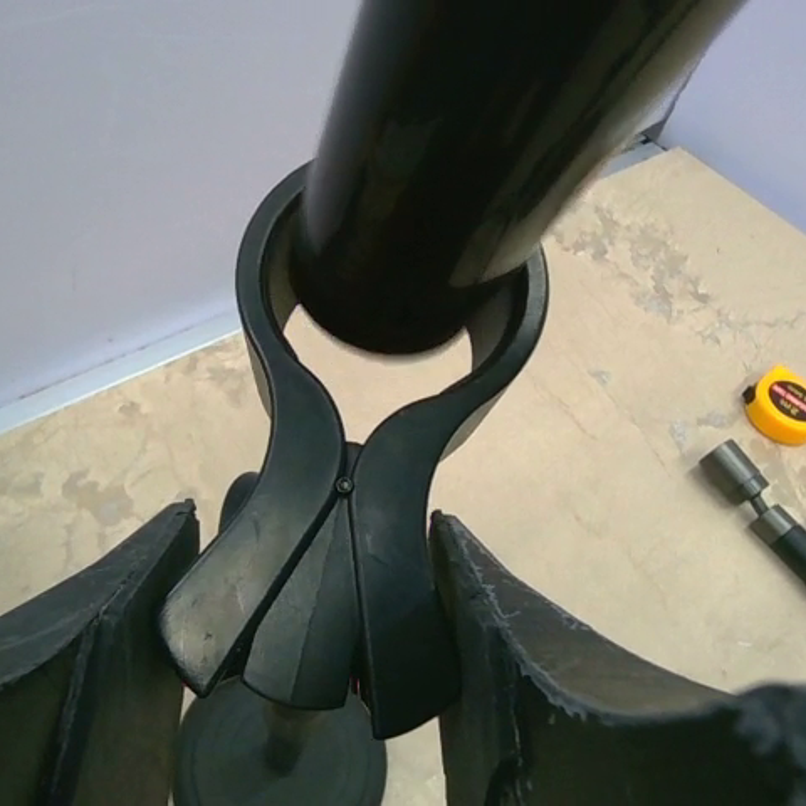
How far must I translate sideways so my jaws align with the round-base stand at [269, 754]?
4 cm to the left
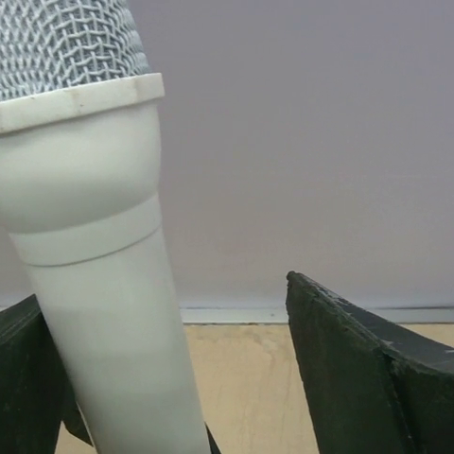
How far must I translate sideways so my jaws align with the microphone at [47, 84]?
3 cm to the left
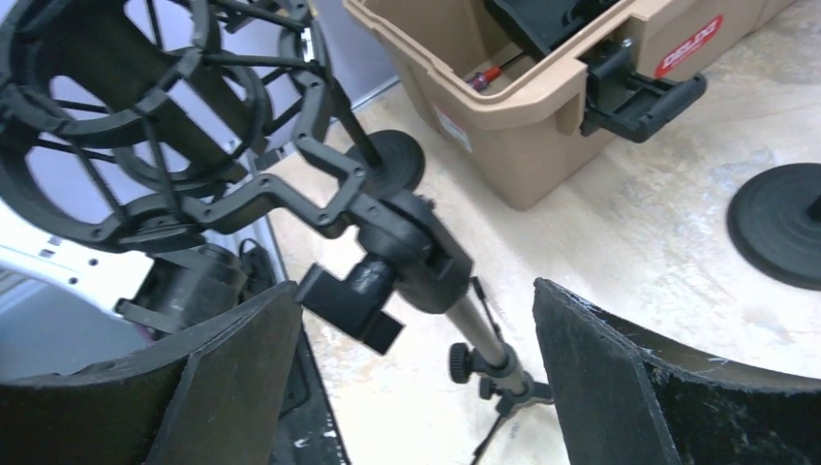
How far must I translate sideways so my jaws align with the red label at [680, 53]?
24 cm to the right
